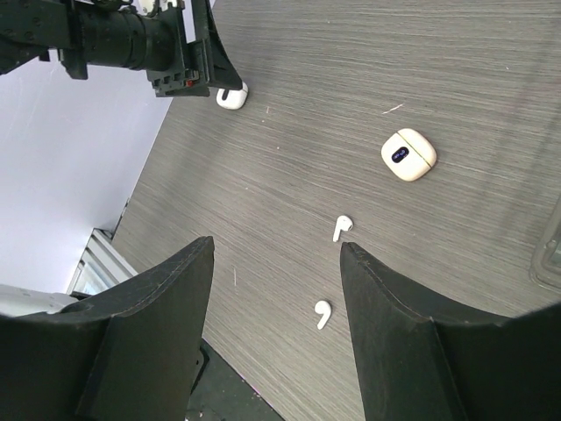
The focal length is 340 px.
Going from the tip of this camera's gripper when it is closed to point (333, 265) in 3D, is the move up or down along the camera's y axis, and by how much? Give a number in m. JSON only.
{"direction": "down", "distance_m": 0.045}

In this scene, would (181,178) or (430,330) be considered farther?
(181,178)

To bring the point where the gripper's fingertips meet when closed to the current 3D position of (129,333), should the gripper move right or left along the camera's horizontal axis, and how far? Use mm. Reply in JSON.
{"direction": "left", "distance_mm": 28}

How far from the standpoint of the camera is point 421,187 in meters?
0.354

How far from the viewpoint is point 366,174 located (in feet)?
1.284

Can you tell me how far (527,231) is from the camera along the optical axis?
0.295 m

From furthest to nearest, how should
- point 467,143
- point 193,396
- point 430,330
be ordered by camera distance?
point 193,396, point 467,143, point 430,330

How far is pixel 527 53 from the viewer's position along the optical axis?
1.063 feet

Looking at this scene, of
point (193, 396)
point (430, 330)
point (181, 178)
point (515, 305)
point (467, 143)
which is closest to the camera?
point (430, 330)

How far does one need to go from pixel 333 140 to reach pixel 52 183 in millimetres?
518

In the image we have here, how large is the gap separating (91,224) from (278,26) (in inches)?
20.63

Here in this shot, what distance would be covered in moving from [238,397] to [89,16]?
17.48 inches

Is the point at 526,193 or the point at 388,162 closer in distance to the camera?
the point at 526,193

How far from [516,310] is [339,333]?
167 mm

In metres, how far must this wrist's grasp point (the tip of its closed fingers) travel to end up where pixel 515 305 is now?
0.254

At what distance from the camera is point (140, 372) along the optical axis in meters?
0.075

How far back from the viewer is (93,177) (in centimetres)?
66.5

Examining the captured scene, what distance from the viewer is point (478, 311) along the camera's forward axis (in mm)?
77

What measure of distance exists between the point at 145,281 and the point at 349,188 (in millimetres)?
329

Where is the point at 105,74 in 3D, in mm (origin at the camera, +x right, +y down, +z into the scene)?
(-316, -243, 609)

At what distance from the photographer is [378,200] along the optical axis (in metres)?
0.378

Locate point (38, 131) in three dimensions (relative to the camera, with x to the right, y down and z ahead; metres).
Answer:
(-0.409, -0.132, 0.570)

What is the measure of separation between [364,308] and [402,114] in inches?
12.84

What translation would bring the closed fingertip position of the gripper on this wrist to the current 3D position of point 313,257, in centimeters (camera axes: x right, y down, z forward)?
(4.0, 3.8, 25.9)

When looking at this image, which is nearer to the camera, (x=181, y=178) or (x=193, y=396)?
(x=193, y=396)

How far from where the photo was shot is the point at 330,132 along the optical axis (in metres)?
0.430

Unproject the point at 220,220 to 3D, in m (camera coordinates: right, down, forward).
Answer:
(-0.091, 0.016, 0.508)
